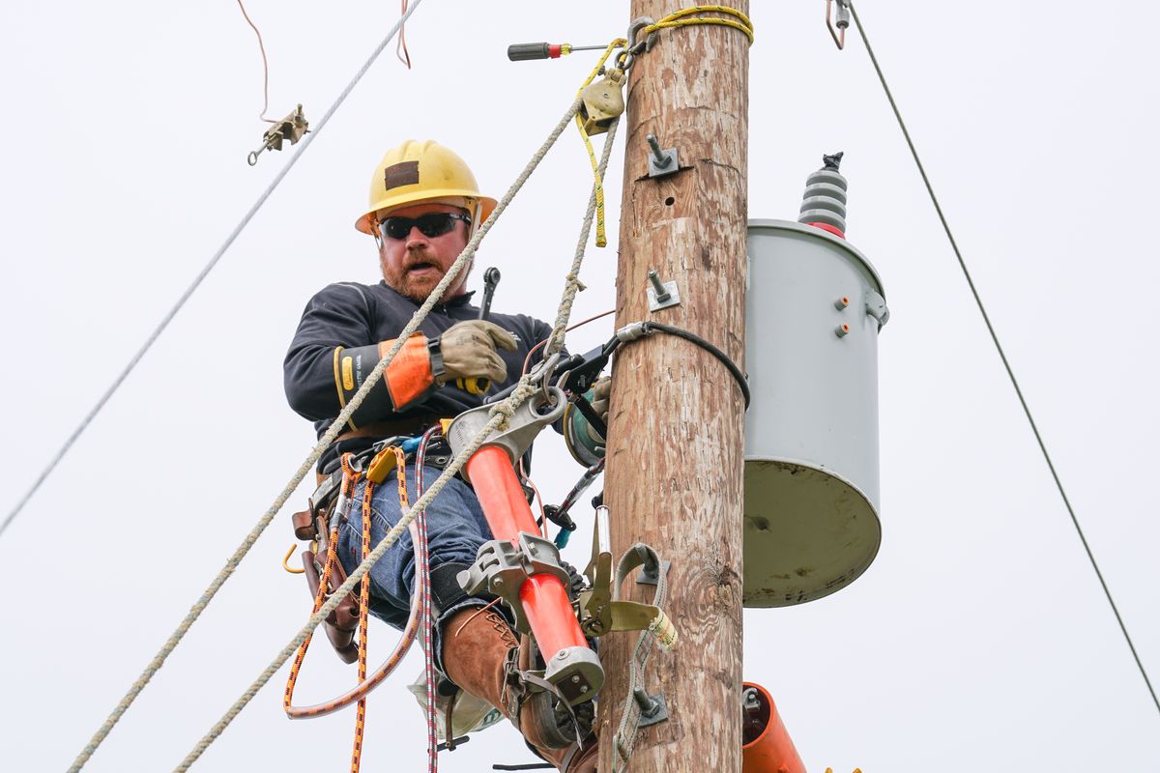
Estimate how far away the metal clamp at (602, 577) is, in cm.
766.4
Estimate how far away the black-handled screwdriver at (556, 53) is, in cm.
1028.9
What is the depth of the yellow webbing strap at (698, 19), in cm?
930.5
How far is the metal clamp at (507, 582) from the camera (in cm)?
791.4
